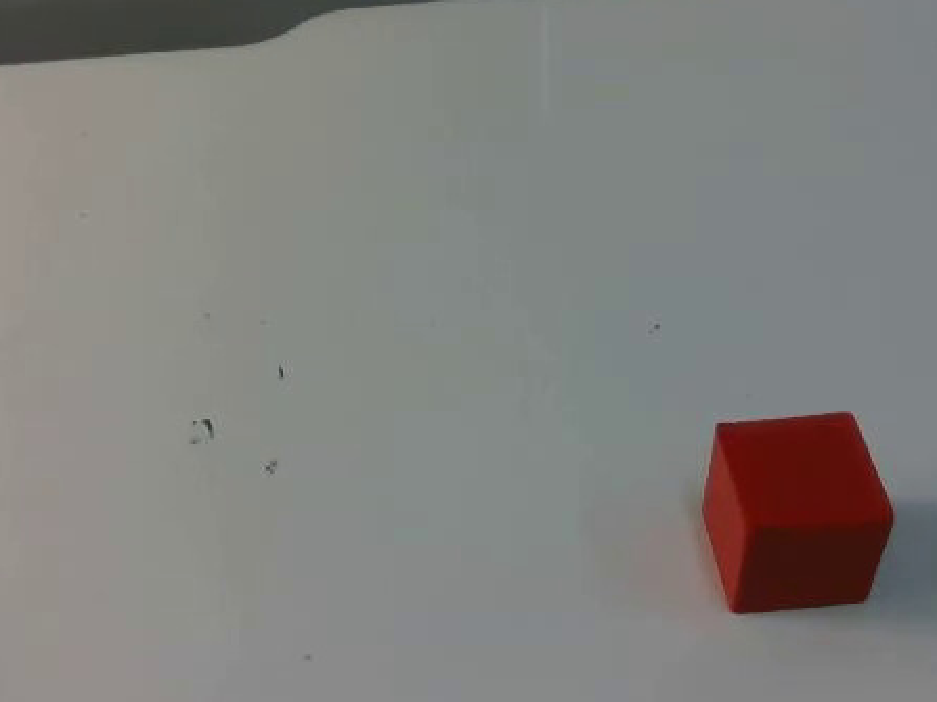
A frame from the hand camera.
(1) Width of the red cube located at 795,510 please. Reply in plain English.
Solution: Roughly 6.9 centimetres.
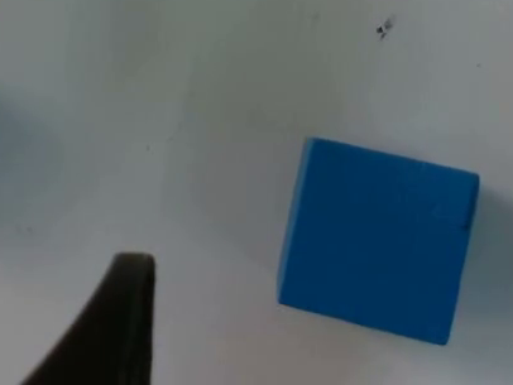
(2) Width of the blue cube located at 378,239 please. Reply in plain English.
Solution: Roughly 5.1 centimetres.
